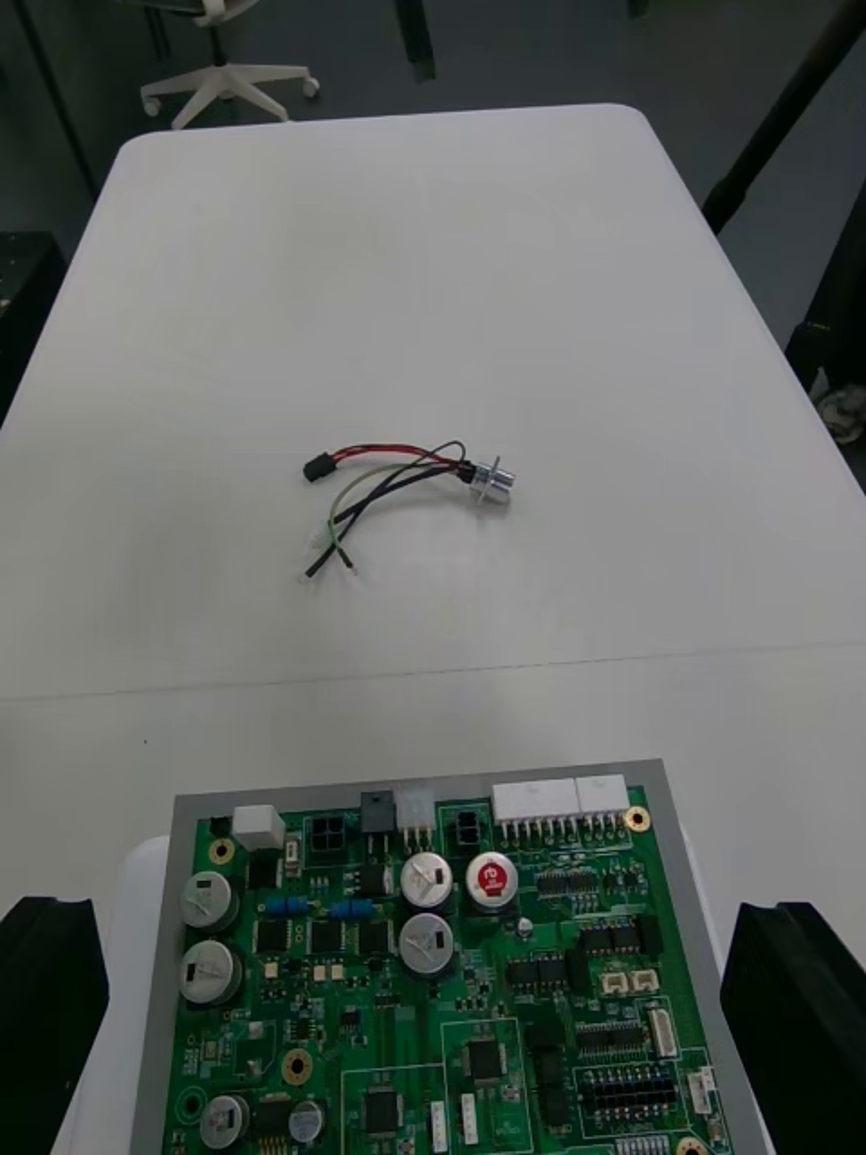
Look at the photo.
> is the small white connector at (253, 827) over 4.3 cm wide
no
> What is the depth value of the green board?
about 22.6 cm
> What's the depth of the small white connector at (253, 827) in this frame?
about 24.7 cm
